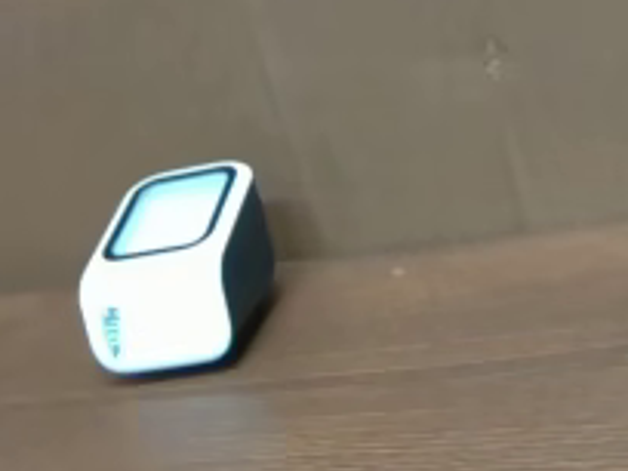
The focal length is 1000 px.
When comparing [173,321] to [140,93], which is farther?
[140,93]

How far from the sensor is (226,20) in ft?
2.206

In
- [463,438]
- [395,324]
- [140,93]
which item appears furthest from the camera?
[140,93]

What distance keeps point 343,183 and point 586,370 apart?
26.4 centimetres

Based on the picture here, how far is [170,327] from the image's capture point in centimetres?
58.9

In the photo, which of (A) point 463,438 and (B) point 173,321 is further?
(B) point 173,321

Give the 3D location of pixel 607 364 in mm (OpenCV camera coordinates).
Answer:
(145, 63, 474)

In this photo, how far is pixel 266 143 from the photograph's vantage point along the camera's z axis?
0.701 meters

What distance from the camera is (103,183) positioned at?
2.525 ft

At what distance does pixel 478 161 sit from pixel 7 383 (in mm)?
335

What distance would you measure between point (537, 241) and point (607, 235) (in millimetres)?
48

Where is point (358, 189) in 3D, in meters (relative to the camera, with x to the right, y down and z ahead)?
(0.033, -0.031, 0.689)

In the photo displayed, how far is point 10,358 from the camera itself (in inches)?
28.11

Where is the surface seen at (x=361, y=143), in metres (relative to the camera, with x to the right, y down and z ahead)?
(0.034, -0.061, 0.673)

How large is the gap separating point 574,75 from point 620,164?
0.210 ft

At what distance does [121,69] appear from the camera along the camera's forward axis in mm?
720

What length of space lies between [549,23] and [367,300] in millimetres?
203

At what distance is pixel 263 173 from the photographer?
2.341 ft

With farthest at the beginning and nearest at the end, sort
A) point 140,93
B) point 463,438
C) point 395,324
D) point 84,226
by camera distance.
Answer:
point 84,226, point 140,93, point 395,324, point 463,438

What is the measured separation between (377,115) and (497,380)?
0.756ft

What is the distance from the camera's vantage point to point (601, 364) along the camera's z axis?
18.74 inches

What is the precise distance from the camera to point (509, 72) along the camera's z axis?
0.615 meters

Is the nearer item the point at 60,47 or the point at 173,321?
the point at 173,321
